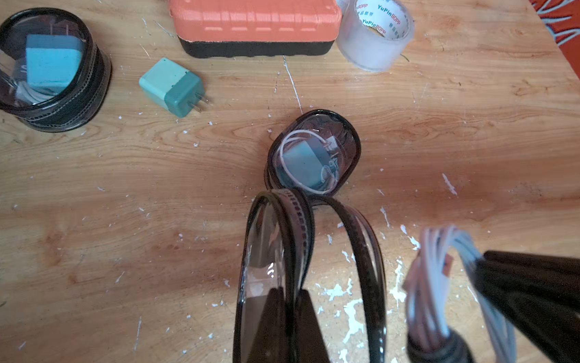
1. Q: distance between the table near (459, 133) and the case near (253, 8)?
333 millimeters
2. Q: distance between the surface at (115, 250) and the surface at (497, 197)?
460 millimeters
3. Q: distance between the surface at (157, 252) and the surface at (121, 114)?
145 millimeters
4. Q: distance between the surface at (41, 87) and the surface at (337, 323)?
348 millimeters
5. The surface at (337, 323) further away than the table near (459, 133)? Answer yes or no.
no
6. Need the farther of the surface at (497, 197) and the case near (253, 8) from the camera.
the surface at (497, 197)
